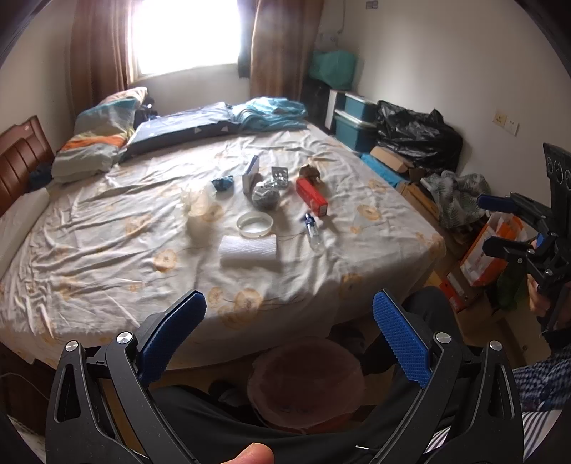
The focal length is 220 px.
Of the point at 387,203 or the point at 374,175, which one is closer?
the point at 387,203

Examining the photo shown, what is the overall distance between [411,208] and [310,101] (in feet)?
6.059

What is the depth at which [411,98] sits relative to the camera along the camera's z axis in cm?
121.9

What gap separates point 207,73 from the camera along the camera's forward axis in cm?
169.4

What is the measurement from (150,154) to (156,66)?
1.650m

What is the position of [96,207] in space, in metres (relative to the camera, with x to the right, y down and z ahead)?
(-0.744, -0.102, 0.632)

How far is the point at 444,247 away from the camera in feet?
1.896

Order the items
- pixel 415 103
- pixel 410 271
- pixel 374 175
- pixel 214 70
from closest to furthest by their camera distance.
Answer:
pixel 410 271 → pixel 374 175 → pixel 415 103 → pixel 214 70

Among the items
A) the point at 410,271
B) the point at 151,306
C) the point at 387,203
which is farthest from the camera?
the point at 387,203

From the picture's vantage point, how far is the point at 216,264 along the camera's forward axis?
1.560ft

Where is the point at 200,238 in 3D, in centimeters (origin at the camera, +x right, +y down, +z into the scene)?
(-21.1, 1.3, 53.2)

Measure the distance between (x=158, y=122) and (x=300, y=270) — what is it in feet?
4.283

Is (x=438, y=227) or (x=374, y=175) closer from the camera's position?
(x=374, y=175)

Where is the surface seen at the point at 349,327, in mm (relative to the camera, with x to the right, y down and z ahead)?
(298, 422, 893)

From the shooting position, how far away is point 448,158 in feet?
3.488

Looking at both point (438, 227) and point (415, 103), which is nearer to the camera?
point (438, 227)

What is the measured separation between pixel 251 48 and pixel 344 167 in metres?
1.804

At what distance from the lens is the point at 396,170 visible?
131.4cm

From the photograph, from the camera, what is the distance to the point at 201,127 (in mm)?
1000

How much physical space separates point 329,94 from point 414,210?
65.95 inches

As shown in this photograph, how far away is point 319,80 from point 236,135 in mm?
1438

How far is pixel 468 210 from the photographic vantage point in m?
0.819

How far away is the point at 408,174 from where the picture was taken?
1.257 metres
